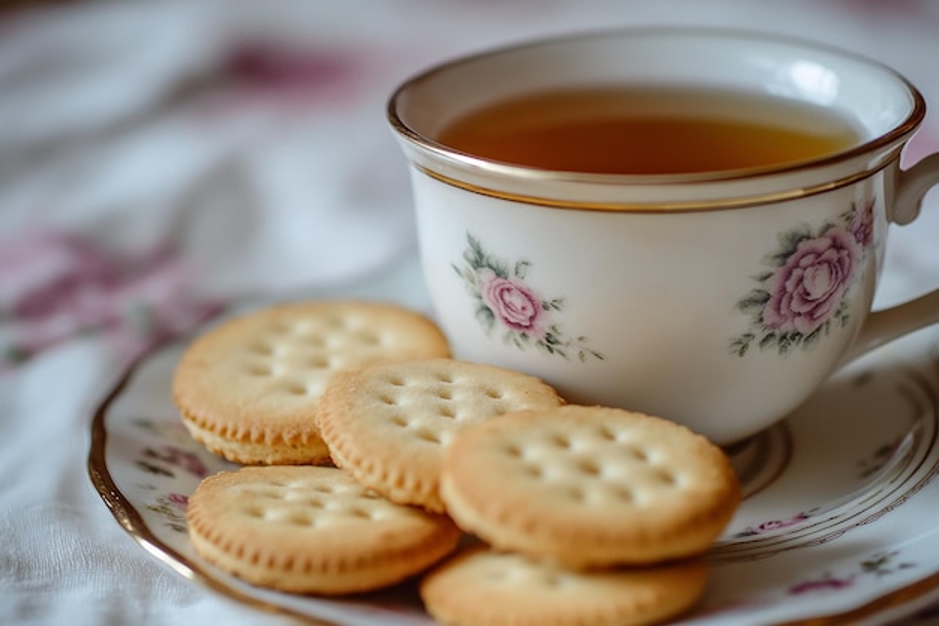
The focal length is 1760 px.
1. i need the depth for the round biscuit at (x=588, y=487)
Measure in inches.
~11.8 in
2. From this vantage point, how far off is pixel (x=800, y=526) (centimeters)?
~33.0 cm
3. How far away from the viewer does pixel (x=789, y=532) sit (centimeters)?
~32.8 cm
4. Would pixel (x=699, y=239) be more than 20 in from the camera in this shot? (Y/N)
N
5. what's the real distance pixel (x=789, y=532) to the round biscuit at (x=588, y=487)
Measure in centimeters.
~4.9 cm
